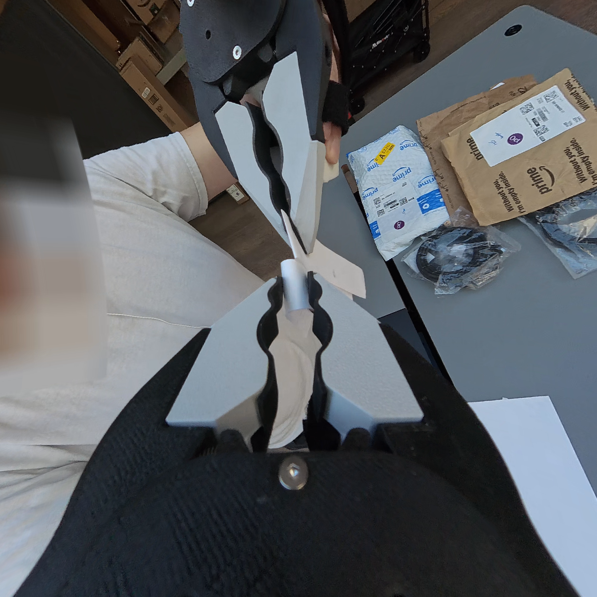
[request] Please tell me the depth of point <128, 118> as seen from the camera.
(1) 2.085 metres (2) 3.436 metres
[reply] (1) 2.085 metres
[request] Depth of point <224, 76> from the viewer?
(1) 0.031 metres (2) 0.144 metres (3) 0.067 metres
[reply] (2) 0.144 metres
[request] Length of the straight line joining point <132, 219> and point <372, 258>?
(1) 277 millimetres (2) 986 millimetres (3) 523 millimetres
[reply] (3) 523 millimetres
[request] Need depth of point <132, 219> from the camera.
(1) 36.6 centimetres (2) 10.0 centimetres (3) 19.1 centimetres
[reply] (1) 36.6 centimetres
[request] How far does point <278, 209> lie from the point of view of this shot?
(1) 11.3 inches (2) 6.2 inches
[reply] (2) 6.2 inches
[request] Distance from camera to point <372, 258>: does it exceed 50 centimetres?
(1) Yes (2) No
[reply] (1) Yes
